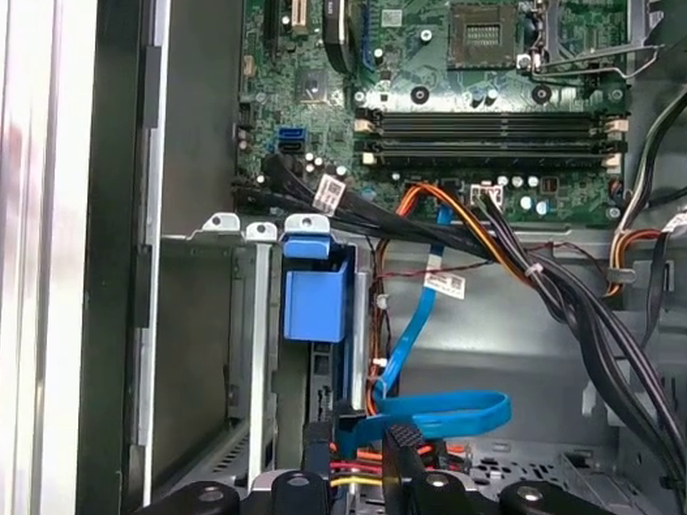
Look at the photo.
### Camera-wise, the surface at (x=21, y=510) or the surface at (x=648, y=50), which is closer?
The surface at (x=648, y=50)

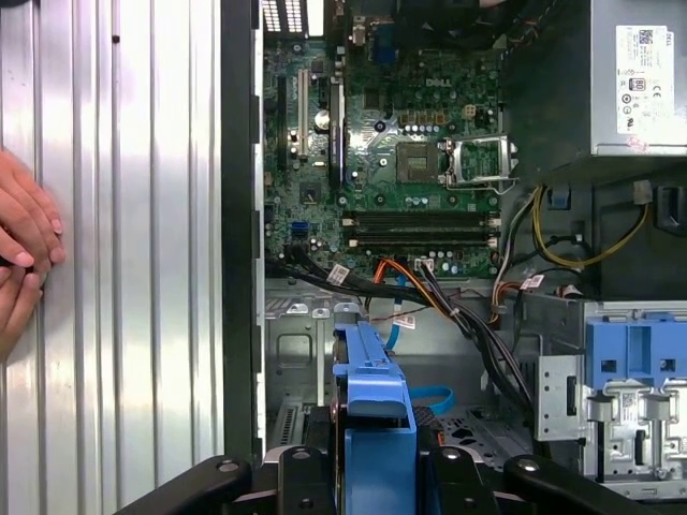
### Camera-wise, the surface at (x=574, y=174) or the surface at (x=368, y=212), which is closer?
The surface at (x=574, y=174)

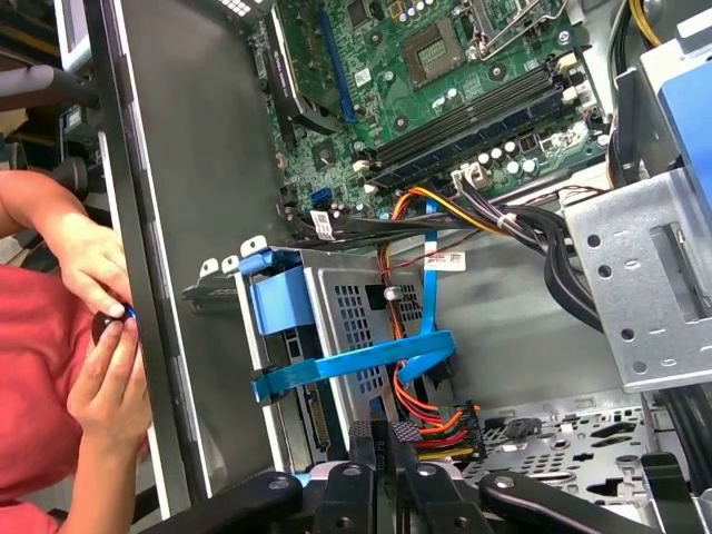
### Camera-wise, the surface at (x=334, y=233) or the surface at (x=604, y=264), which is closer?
The surface at (x=604, y=264)

